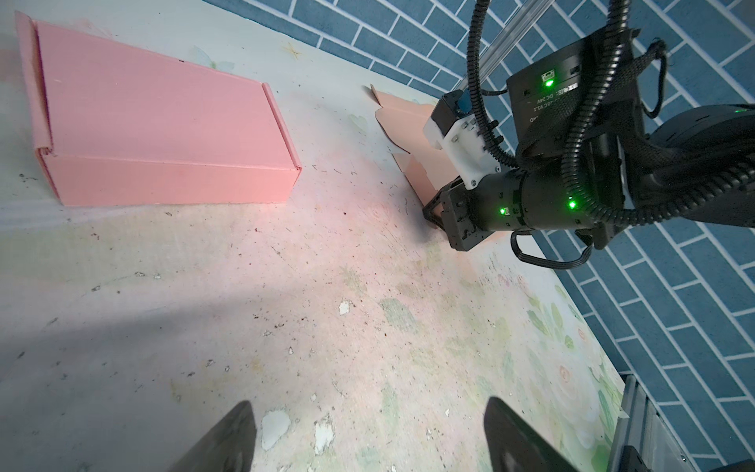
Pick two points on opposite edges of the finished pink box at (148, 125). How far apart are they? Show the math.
Real size ≈ 11.6 cm
Edges: (126, 204), (168, 57)
Size in pixels = √((168 − 126)² + (204 − 57)²) = 153 px
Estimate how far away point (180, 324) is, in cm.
17.3
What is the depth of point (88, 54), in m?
0.176
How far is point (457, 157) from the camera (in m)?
0.283
